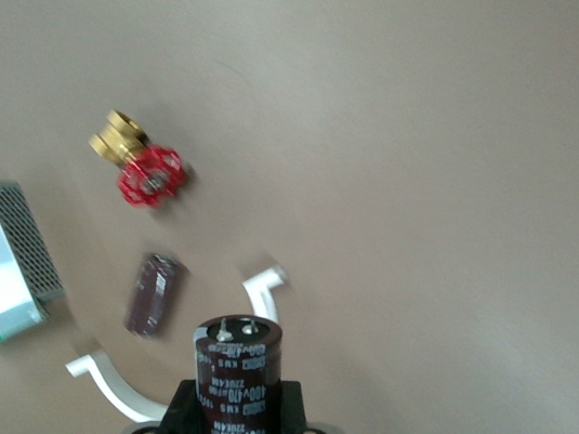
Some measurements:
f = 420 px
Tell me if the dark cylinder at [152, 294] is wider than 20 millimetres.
Yes.
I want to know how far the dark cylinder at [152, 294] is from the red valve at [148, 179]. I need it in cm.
Measured point to point, the dark cylinder at [152, 294] and the red valve at [148, 179] are 9.1 centimetres apart.
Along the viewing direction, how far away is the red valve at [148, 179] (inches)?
The red valve at [148, 179] lies at roughly 11.8 inches from the camera.
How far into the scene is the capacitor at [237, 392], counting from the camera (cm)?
The range from the camera to the capacitor at [237, 392] is 13.9 centimetres.
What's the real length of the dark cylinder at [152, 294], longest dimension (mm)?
In the real world, the longest dimension of the dark cylinder at [152, 294] is about 67 millimetres.
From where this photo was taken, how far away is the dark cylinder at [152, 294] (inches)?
Measured from the camera, the dark cylinder at [152, 294] is 13.0 inches away.
